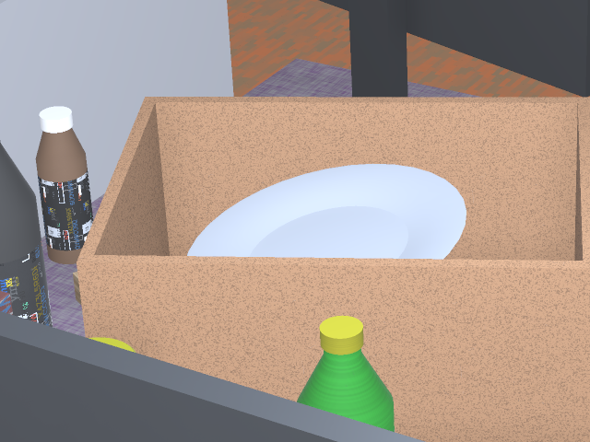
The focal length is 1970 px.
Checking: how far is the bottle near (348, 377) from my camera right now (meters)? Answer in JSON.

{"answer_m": 1.35}

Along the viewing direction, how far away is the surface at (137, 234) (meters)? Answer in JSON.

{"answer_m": 1.70}

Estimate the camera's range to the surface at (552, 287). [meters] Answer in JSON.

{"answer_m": 1.49}

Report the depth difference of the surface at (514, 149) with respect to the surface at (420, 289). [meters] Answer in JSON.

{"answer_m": 0.25}

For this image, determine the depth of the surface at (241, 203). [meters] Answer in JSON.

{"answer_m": 1.75}

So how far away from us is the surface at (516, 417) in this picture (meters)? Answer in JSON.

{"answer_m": 1.55}

